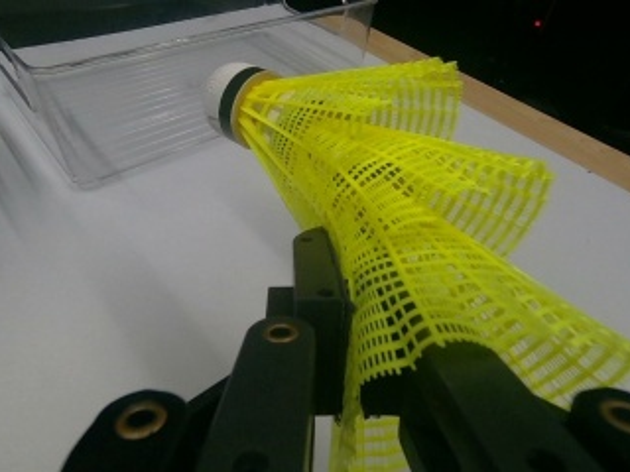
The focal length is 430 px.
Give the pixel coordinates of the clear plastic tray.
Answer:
[128, 89]

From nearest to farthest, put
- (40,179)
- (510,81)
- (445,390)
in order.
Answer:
(445,390) < (40,179) < (510,81)

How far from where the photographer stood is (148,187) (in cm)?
26.7

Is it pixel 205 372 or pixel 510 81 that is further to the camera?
pixel 510 81

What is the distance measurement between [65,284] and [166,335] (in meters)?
0.061

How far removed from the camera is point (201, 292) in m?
0.217

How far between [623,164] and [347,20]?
10.65 inches

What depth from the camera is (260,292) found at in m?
0.221

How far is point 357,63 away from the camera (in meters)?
0.363

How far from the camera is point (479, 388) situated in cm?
5.8

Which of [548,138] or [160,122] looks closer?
[160,122]

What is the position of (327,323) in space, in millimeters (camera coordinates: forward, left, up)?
(77, -2, -16)

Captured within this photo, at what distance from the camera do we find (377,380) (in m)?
0.071

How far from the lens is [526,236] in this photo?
27.6 centimetres

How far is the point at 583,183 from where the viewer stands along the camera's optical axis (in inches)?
12.59

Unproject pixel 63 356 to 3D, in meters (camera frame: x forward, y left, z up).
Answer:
(0.184, 0.111, -0.053)

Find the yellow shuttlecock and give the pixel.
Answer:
[416, 197]

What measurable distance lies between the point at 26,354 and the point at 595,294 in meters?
0.294

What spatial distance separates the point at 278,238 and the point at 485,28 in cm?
139.8
